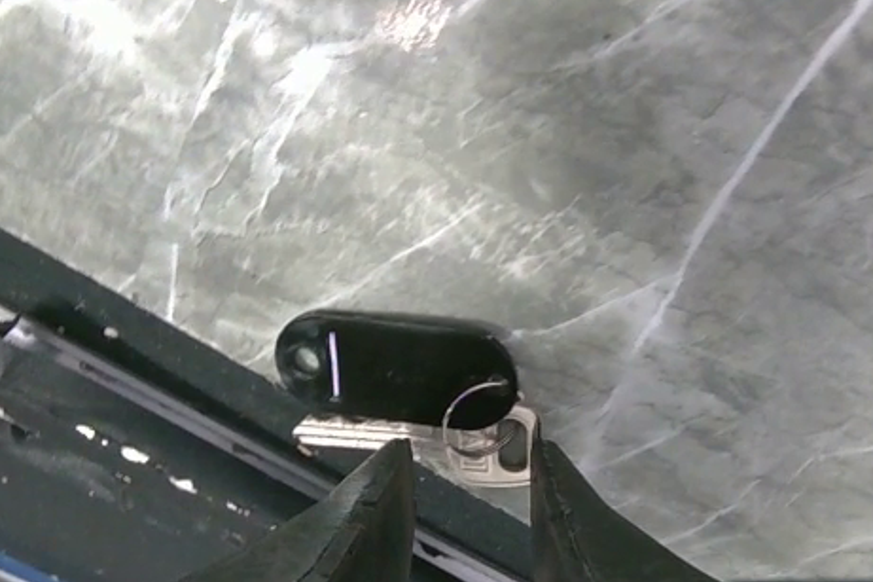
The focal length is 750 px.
Prompt: Relative to where the hand is now, is the black rail @ <103, 389> left or right?
A: right B: left
Response: B

Prompt: How far is the silver key @ <500, 442> from where the fingertips are, in inches?
Response: 0.3 inches

Prompt: Looking down the gripper's axis, how far ahead of the tips is the black rail @ <103, 389>?
A: 0.2 inches B: 1.6 inches C: 0.8 inches D: 0.4 inches
Response: C

